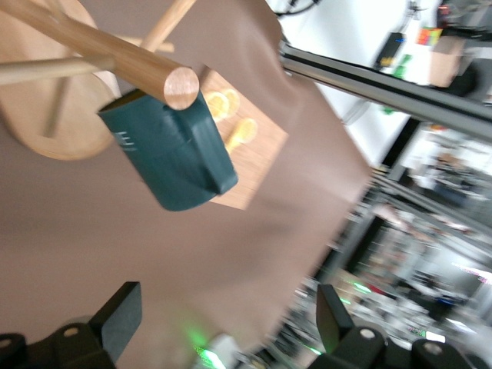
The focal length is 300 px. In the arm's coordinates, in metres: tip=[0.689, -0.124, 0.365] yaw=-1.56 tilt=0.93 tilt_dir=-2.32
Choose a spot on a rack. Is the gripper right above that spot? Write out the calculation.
Rack: at (115, 58)
Where the gripper would land: (34, 111)
Gap right in the image ≈ 0.025 m
Gap up in the image ≈ 0.100 m
Image right, in the arm's axes = (cos(yaw), sin(yaw)) = (cos(-1.56), sin(-1.56)) = (0.011, -1.000)
Image up, in the arm's axes = (-sin(yaw), cos(yaw)) = (1.000, 0.011)
Move = gap right * image right + gap up * image up = 0.025 * (0.011, -1.000) + 0.100 * (1.000, 0.011) = (0.100, -0.024) m
New position = tip + move = (0.689, -0.124) + (0.100, -0.024) = (0.789, -0.148) m
Distance to move = sqrt(0.100^2 + (-0.024)^2) = 0.103 m
Lined up (within 0.02 m)? 0.103 >= 0.02, so no
